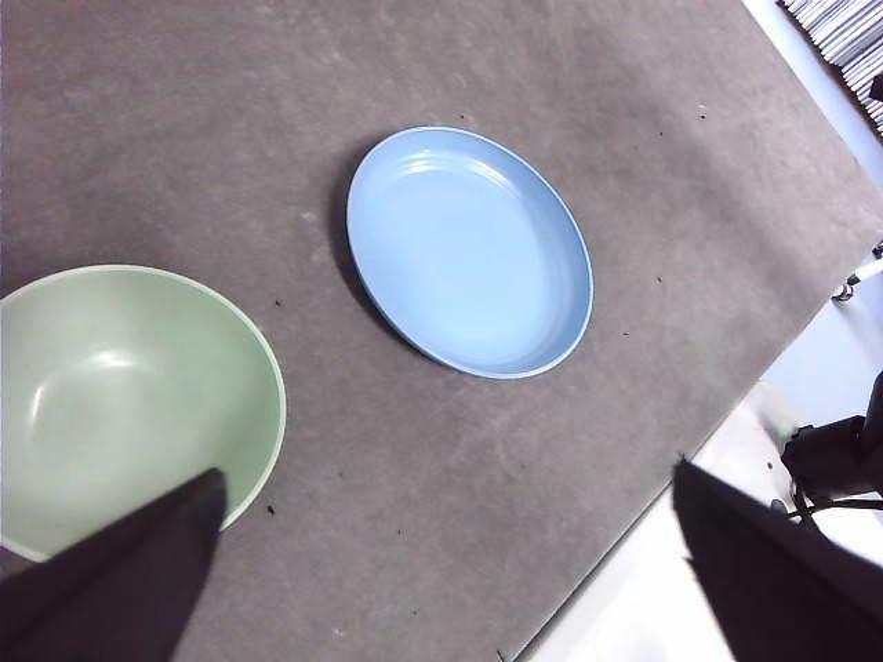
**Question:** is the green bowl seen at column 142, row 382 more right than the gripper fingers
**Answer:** No.

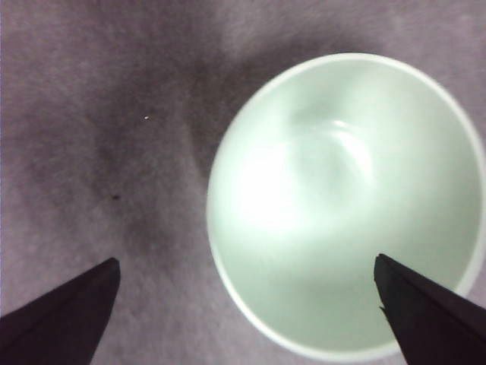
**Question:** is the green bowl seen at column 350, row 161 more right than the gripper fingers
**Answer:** Yes.

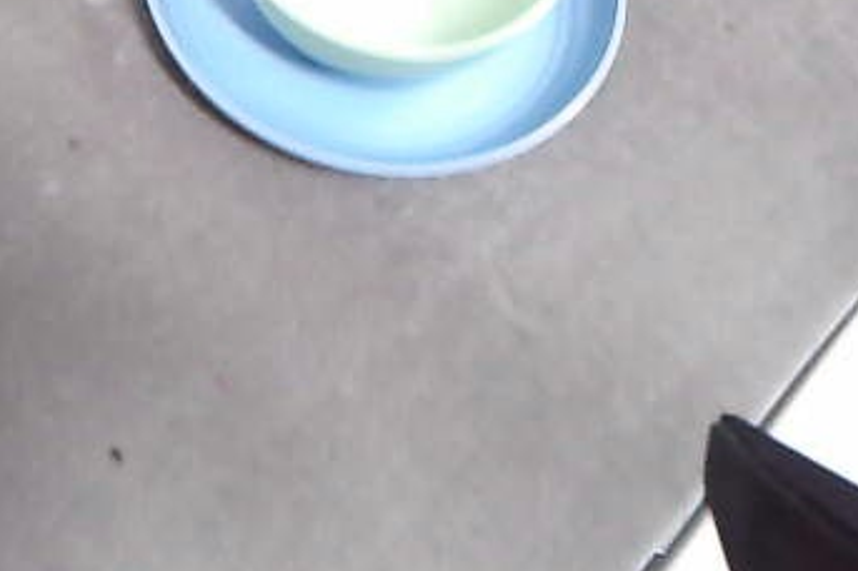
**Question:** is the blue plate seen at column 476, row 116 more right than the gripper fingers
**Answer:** Yes.

